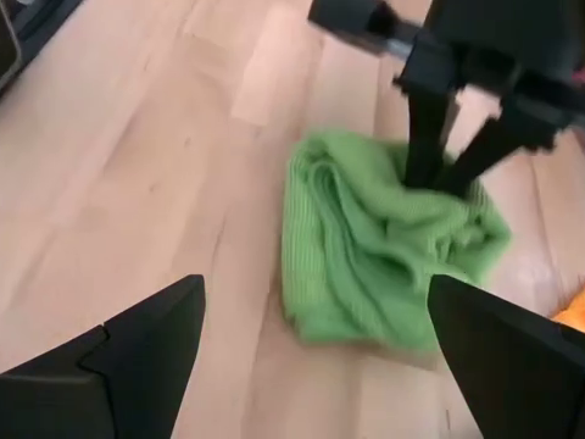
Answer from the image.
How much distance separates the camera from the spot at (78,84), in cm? 20.5 centimeters
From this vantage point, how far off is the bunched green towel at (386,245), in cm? 19.3 centimeters
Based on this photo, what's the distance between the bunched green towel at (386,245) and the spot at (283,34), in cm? 17.9 centimeters
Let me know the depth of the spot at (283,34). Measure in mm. 284 millimeters
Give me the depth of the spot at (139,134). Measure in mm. 204 millimeters
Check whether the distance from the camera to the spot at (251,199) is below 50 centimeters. yes
